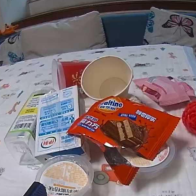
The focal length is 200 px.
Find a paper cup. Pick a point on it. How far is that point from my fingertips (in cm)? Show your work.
Where the fingertips would meet: pixel (128, 183), depth ≈ 12.9 cm
Paper cup: pixel (107, 77), depth ≈ 30.2 cm
Forward = object depth − fingertip depth = 30.2 − 12.9 = 17.3 cm
Right of the fingertips ≈ -3.0 cm
Down from the fingertips ≈ -11.3 cm
Total distance = √(forward² + right² + down²) = √(17.3² + (-3.0)² + (-11.3)²) = 20.9 cm
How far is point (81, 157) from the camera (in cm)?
22.5
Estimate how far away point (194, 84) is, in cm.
41.7
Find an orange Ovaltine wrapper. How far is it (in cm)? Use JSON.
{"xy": [125, 126], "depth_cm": 22.6}
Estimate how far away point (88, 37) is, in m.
1.209
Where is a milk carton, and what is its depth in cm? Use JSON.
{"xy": [59, 123], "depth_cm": 25.5}
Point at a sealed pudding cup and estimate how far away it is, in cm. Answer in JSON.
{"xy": [67, 180], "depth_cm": 22.0}
